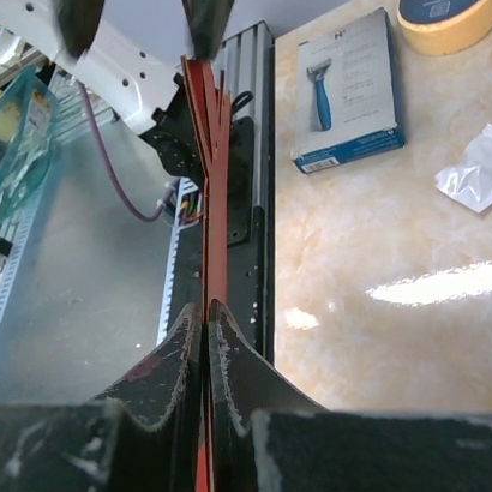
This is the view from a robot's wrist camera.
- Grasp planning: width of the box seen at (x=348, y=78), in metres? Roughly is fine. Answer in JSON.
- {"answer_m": 0.11}
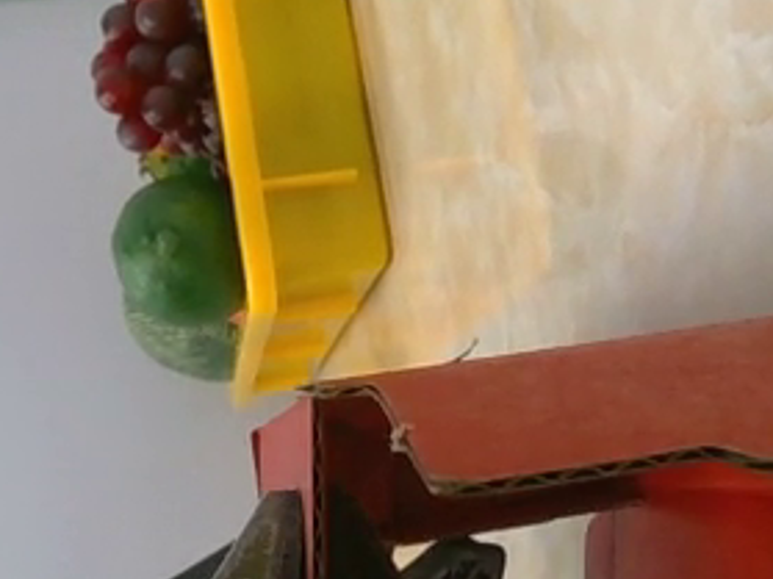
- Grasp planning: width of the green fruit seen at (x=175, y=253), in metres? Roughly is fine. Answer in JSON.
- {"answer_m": 0.05}
